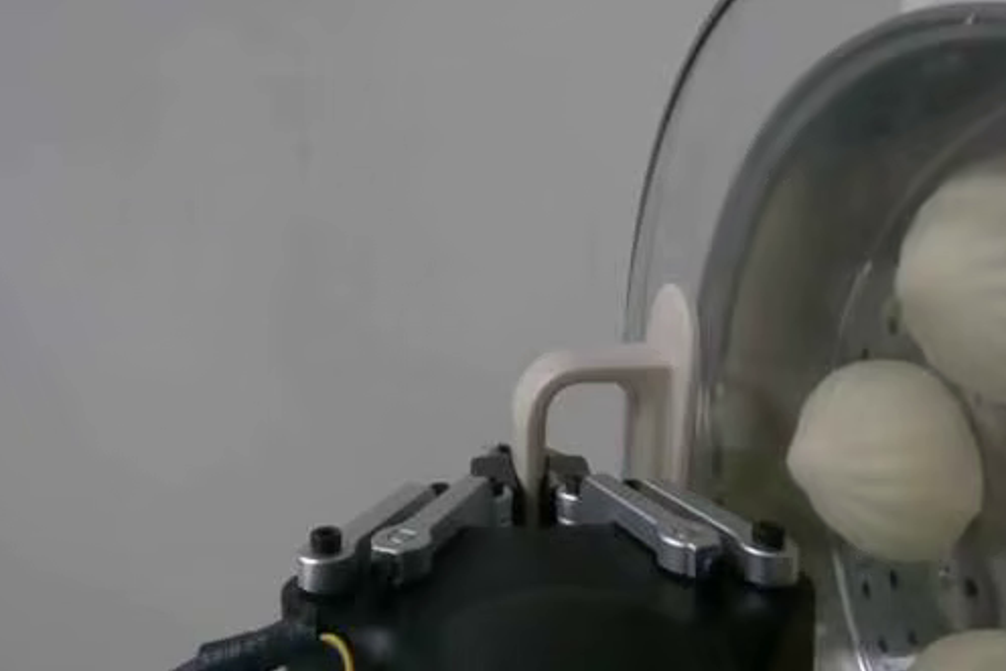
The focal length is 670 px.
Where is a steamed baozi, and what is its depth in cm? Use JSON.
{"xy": [885, 459], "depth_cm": 24.1}
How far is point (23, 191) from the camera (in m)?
0.499
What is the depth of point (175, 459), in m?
0.526
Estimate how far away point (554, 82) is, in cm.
48.5
